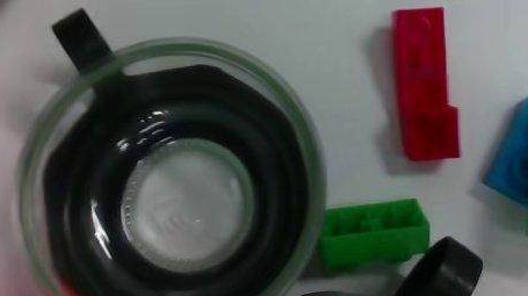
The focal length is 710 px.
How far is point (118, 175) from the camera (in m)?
0.215
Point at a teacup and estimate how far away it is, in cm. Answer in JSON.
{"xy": [170, 183], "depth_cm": 21.8}
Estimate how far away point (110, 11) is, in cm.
23.7
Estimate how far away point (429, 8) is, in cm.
22.6
